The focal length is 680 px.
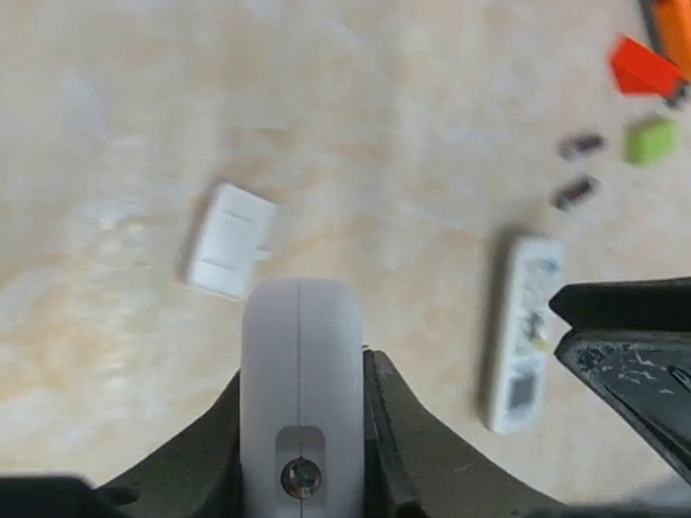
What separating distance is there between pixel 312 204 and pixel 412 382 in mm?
142

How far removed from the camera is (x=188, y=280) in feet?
0.977

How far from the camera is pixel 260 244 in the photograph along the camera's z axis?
31.9cm

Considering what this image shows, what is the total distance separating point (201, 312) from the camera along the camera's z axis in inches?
12.02

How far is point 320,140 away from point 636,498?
0.549 m

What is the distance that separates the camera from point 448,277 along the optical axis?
41.6 cm

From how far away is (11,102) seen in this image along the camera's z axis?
0.236 metres

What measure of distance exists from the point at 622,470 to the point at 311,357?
645 mm

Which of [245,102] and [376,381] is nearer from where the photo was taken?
[376,381]

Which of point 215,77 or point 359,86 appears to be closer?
point 215,77

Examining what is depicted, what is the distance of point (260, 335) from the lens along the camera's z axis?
8.9 centimetres

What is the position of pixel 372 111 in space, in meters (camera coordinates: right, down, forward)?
(0.013, -0.075, 0.349)

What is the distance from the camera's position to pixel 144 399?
29.5cm

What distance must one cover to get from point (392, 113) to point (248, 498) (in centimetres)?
29.5

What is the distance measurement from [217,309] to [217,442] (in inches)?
8.61

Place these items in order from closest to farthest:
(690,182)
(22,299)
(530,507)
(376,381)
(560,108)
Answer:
1. (530,507)
2. (376,381)
3. (22,299)
4. (560,108)
5. (690,182)

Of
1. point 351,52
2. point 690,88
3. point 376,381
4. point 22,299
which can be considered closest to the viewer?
point 376,381

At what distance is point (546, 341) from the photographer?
1.508 feet

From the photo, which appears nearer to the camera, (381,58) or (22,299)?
(22,299)

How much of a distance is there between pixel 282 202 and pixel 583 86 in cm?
25.8

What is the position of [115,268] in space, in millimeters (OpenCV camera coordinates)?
(-94, 4, 274)

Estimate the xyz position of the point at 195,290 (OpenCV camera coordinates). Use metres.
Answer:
(-0.067, 0.014, 0.301)

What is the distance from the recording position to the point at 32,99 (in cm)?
24.1
